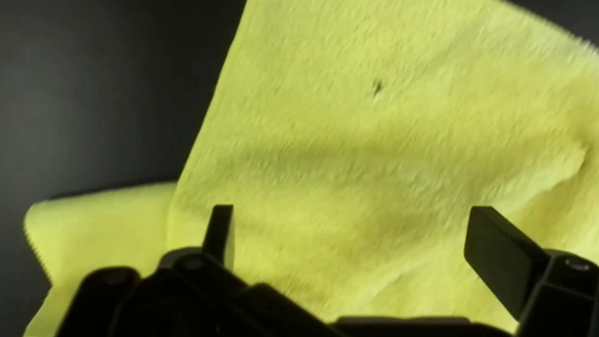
Q: Measure how far the towel located at (338, 103) and point (499, 83) are from each other. (Unit: centimetres)
A: 7.8
Q: closer to camera: the towel located at (338, 103) or point (36, 281)?
A: towel located at (338, 103)
Q: How much distance lies between point (326, 74) and point (457, 11), point to point? (Unit: centimetres)
A: 6.8
Q: Tell me how far it is between point (36, 281) and point (559, 257). (Unit: centimetres)
A: 27.9
